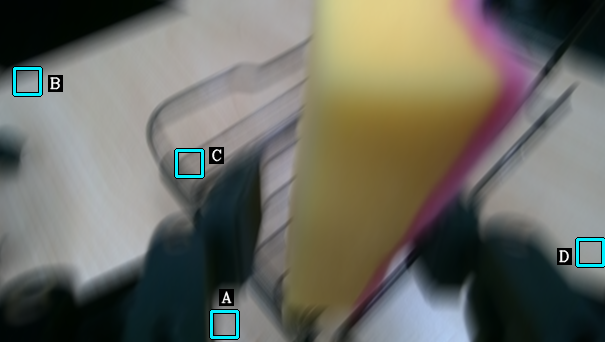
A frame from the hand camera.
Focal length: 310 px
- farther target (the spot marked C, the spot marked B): the spot marked B
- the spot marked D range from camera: 173 mm
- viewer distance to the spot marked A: 160 mm
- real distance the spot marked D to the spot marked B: 442 mm
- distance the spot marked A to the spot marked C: 111 mm
